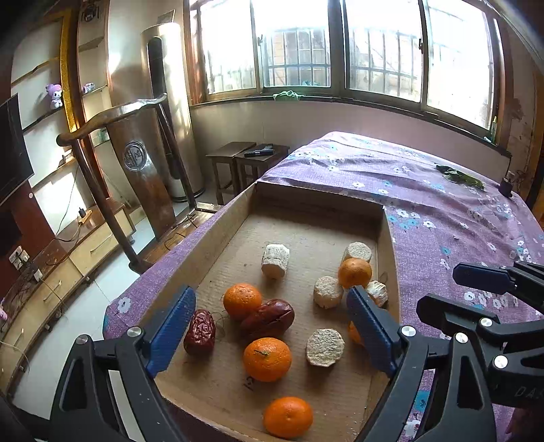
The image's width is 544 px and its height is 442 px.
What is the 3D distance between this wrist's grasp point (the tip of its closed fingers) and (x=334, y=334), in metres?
0.07

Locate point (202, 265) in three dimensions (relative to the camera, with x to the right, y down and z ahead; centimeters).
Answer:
(-7.9, 4.1, 22.6)

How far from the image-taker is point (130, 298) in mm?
205

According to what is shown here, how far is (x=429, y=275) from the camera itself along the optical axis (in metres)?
0.21

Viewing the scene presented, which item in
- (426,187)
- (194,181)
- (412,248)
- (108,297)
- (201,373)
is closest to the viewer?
(201,373)

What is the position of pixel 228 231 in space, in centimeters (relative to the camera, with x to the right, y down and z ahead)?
(-5.7, 0.3, 27.2)

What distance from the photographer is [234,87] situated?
1.63 meters

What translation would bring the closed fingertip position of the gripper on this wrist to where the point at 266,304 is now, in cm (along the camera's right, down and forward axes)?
(-0.5, 2.9, 3.9)

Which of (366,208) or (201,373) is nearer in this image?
(201,373)

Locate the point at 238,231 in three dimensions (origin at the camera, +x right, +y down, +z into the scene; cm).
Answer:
(-4.7, 0.3, 29.0)

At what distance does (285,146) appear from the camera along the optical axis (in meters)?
1.52

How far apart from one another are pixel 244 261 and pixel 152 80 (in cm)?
181.5

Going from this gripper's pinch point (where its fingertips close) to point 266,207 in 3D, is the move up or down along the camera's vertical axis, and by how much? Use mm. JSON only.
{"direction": "up", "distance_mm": 70}

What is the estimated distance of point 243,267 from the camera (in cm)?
23.8

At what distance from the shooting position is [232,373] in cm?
14.2

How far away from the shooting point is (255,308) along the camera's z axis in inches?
6.82

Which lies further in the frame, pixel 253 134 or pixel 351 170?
pixel 253 134

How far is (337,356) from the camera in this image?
13.3 centimetres

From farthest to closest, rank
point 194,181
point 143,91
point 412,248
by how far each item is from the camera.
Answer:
point 194,181, point 143,91, point 412,248

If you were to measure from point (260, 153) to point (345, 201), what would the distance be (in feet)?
3.97

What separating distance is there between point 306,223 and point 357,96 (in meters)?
1.40

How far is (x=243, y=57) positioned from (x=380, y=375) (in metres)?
2.11

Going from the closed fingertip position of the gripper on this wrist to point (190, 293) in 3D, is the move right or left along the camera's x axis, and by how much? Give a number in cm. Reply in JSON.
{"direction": "left", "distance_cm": 4.4}

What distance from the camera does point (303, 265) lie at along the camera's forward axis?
9.35 inches

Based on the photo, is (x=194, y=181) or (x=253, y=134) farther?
(x=194, y=181)

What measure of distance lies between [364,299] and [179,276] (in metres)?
0.17

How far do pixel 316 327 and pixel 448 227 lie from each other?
0.32 meters
